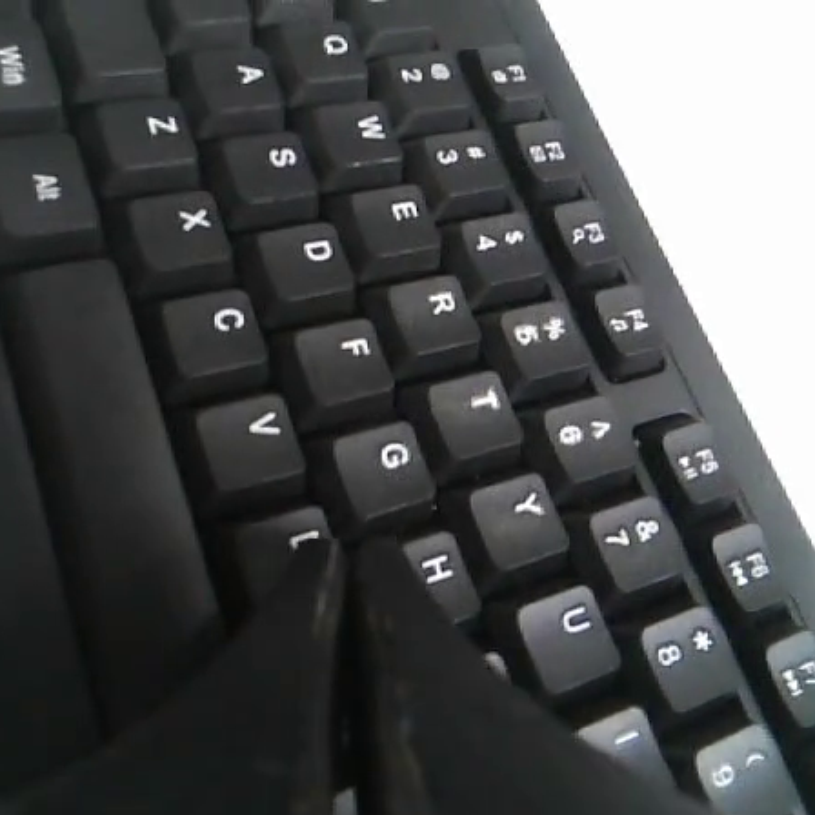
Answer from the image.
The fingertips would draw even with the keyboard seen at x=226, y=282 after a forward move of 4.6 cm.
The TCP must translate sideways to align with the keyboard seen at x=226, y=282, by 1.9 cm left.
